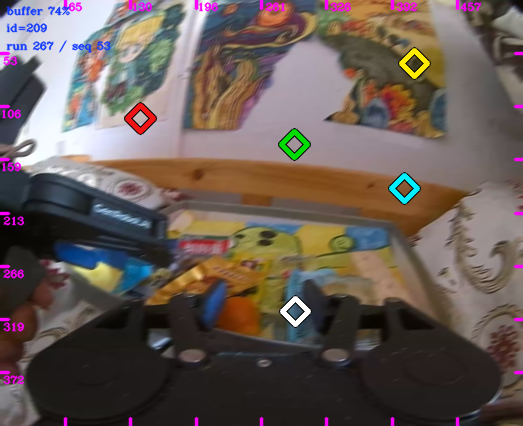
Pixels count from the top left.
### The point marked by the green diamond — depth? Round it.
~42 centimetres

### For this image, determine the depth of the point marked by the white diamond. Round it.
~18 centimetres

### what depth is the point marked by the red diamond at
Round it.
~49 centimetres

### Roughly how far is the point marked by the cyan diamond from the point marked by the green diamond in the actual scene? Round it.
~21 centimetres

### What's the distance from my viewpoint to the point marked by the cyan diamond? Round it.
~32 centimetres

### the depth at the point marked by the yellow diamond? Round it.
~32 centimetres

